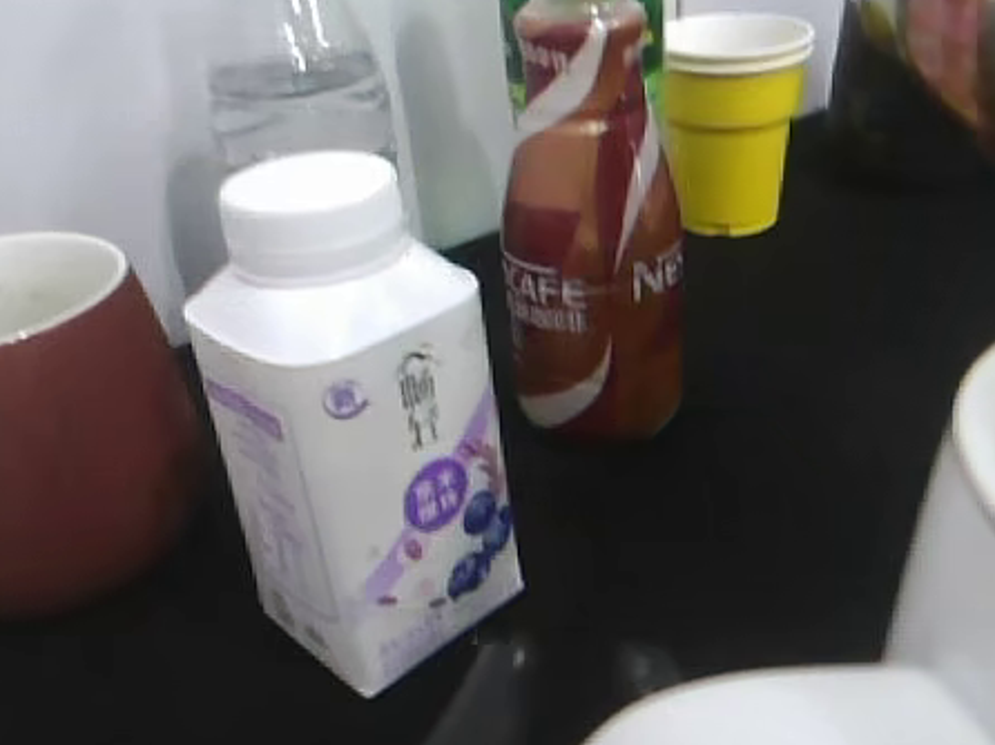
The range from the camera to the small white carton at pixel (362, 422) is 24 cm.
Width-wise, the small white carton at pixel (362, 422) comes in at 7 cm.
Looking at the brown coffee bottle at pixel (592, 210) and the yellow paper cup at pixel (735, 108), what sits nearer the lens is the brown coffee bottle.
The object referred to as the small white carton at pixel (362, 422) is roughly 12 cm long.
